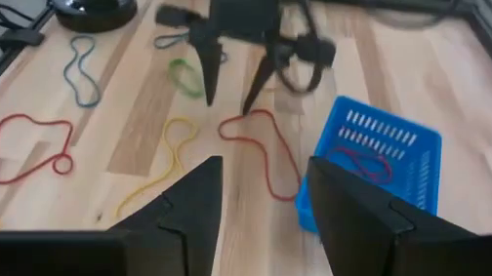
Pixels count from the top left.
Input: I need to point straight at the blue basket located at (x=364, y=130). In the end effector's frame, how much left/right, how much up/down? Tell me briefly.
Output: It's 13.6 cm to the right and 9.0 cm down.
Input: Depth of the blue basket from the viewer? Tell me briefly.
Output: It's about 36.3 cm away.
